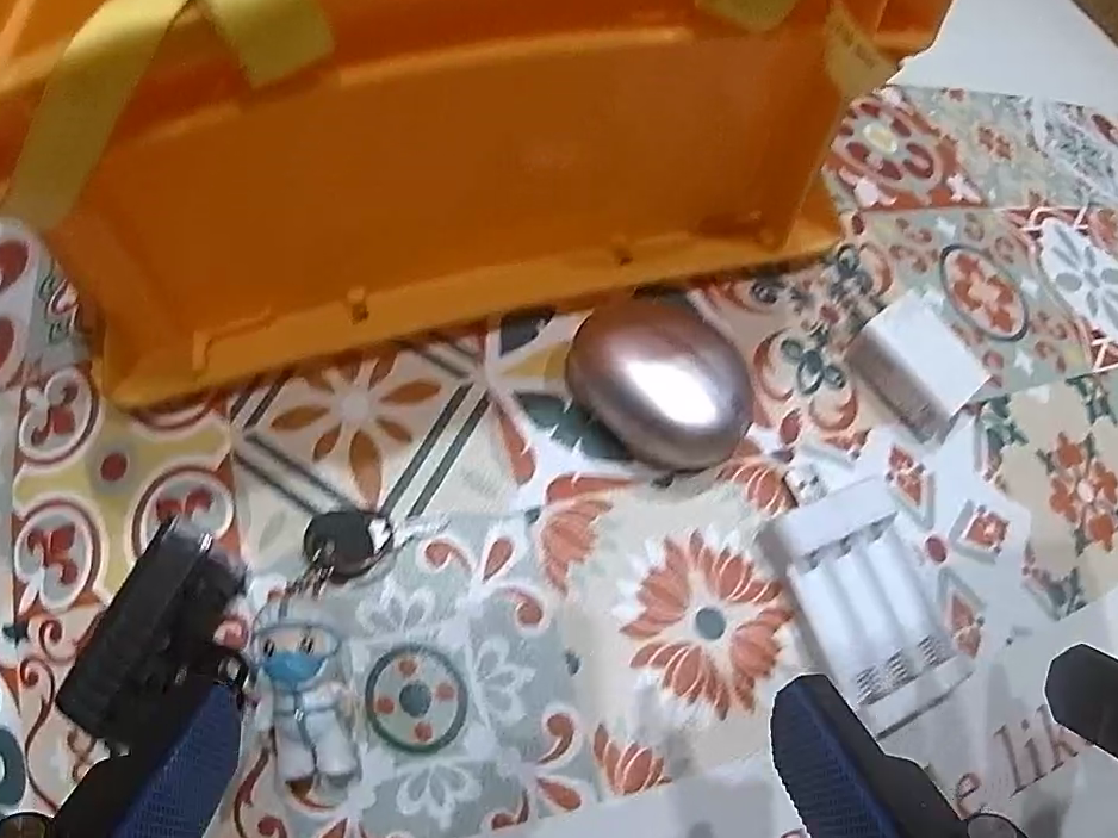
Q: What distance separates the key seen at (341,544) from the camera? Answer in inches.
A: 8.5 in or so.
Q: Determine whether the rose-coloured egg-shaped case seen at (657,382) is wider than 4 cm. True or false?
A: True
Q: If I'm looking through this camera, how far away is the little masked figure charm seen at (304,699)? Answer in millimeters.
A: Maybe 189 mm.
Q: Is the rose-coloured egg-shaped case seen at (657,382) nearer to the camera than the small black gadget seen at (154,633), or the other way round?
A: The small black gadget is closer.
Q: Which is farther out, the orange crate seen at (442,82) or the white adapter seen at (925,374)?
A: The more distant is the white adapter.
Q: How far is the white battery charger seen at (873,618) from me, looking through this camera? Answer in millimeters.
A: Approximately 209 mm.
